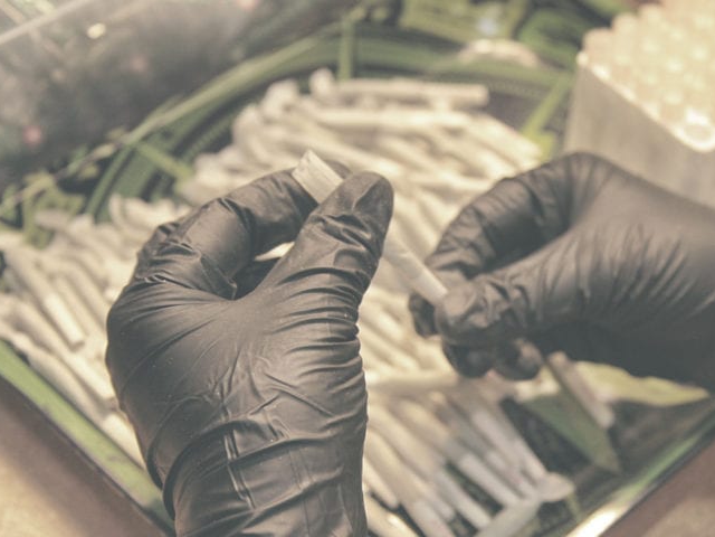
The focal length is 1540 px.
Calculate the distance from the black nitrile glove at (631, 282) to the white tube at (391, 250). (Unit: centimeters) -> Best guess: 9.6 cm.
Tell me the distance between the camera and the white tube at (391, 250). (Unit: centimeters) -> 52.5 cm.
